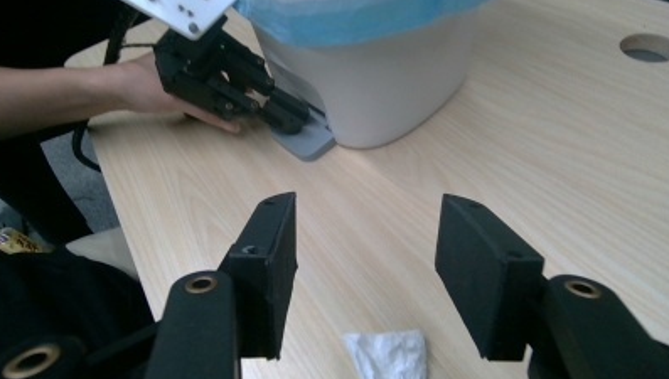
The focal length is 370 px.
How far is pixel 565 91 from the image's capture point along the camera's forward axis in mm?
347

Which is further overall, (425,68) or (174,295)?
(425,68)

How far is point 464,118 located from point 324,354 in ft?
0.799

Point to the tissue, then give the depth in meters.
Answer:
[388,361], 0.219 meters

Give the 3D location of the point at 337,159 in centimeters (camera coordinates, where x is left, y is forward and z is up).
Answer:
(-0.3, 34.2, 2.8)

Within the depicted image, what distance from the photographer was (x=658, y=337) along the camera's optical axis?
217 mm

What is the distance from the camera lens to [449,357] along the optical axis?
0.747 feet

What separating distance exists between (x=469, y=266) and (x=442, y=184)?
23.2 centimetres

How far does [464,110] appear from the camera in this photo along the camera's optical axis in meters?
0.354

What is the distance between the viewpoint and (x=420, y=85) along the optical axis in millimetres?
309

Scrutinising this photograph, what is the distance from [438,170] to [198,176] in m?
0.228

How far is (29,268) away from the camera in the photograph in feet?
1.163

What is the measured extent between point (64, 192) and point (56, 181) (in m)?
0.024

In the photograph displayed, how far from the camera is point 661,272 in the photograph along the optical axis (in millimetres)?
238

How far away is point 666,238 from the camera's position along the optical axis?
251mm

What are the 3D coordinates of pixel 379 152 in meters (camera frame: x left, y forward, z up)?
(-0.042, 0.339, 0.034)

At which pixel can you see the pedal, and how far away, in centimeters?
(307, 144), 34.5 centimeters

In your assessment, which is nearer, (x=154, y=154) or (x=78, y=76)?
(x=78, y=76)

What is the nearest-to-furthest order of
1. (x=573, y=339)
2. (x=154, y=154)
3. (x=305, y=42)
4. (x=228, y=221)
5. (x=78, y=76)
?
(x=573, y=339) < (x=305, y=42) < (x=228, y=221) < (x=78, y=76) < (x=154, y=154)
